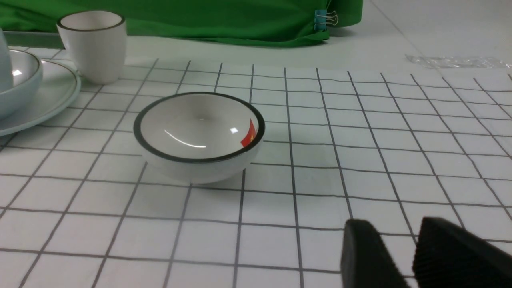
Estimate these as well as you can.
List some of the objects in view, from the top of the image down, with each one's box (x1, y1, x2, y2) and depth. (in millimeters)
- blue binder clip: [314, 10, 338, 31]; 612 mm
- white cup: [57, 11, 127, 84]; 428 mm
- white cup: [0, 29, 14, 92]; 359 mm
- white bowl: [0, 50, 43, 120]; 406 mm
- clear plastic strip: [406, 55, 512, 69]; 612 mm
- white plate: [0, 60, 81, 136]; 436 mm
- white bowl: [134, 92, 265, 184]; 362 mm

